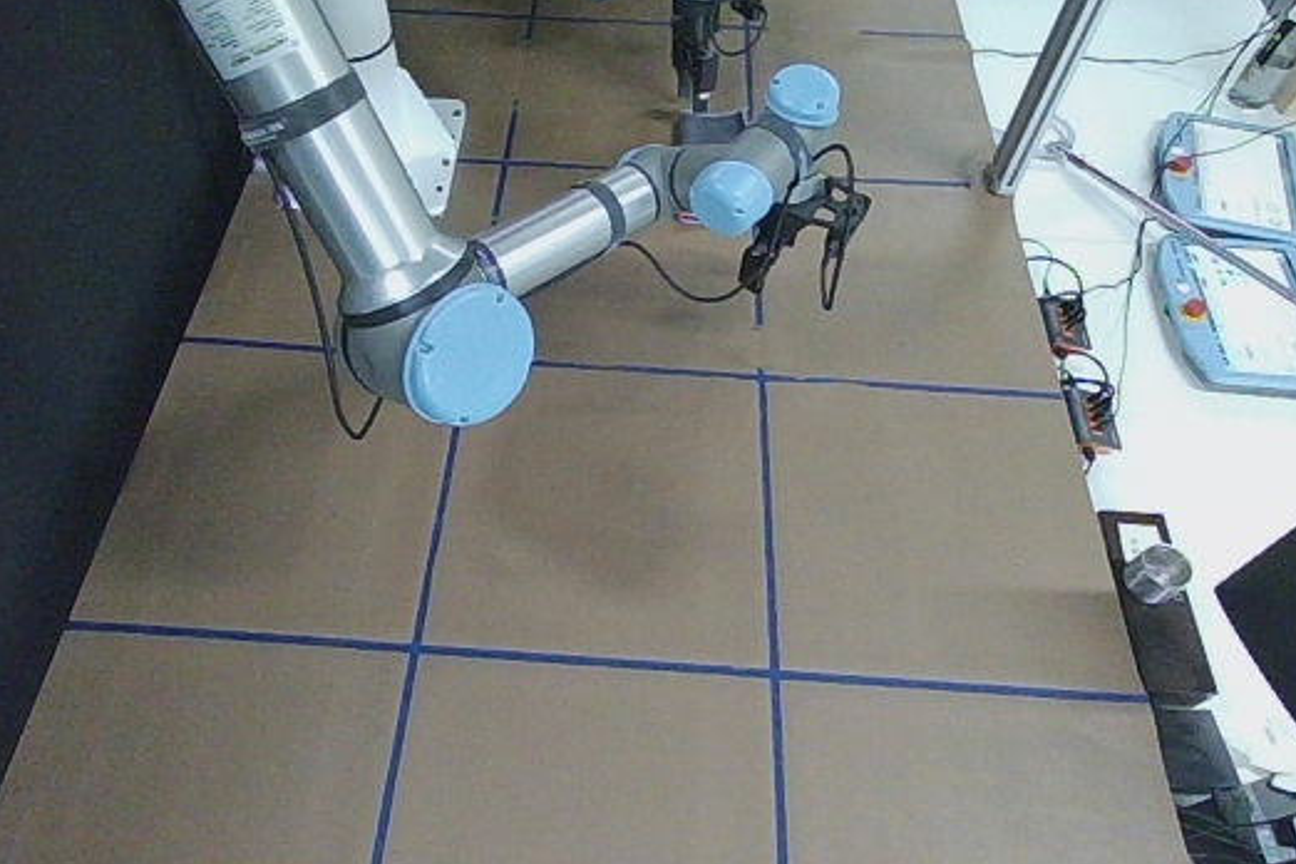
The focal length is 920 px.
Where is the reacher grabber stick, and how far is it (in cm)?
(1058, 140), 165.5 cm
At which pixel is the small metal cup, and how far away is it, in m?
(1160, 574), 1.084 m
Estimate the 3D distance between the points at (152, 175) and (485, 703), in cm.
90.0
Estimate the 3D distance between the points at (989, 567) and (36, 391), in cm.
114.8
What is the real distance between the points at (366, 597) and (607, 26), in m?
1.155
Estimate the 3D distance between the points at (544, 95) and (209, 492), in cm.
87.3
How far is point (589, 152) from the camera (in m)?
1.498
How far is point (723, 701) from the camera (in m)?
0.987
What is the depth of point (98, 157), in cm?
116.7
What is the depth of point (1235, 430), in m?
1.309
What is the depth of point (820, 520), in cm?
111.6
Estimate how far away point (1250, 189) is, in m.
1.844
